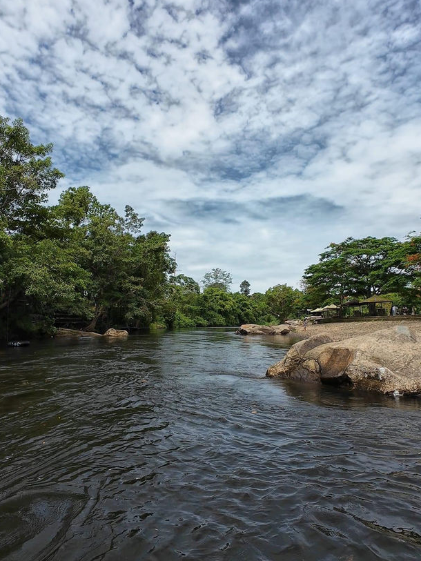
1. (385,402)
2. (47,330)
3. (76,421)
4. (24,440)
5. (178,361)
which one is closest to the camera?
(24,440)

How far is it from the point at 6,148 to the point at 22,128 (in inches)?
67.6

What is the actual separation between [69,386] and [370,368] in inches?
287

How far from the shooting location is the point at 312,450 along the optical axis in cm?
417

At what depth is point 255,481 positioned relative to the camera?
3.40 m

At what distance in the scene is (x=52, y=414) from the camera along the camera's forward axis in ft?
18.5

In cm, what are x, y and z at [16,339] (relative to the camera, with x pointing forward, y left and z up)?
(2304, 1403, -431)

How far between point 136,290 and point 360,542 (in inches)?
1324

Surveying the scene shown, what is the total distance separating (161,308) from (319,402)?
102ft

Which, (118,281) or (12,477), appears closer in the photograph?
(12,477)

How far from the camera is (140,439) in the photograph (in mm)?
4605

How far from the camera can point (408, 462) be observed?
3.77 metres

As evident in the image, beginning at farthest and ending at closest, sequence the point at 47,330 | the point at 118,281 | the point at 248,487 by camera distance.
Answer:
1. the point at 118,281
2. the point at 47,330
3. the point at 248,487

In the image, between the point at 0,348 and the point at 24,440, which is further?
the point at 0,348

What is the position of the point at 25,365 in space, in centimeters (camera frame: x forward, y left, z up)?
(1115, 647, -298)

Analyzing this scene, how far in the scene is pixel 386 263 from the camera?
33381 millimetres

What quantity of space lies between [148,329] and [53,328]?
60.2ft

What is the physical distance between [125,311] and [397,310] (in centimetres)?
3653

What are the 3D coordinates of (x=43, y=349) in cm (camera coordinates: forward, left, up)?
(1668, 878, -362)

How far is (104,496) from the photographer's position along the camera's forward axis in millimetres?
3132

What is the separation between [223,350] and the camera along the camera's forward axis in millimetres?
17403

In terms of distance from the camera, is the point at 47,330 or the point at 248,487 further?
the point at 47,330

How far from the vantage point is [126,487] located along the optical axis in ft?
10.8
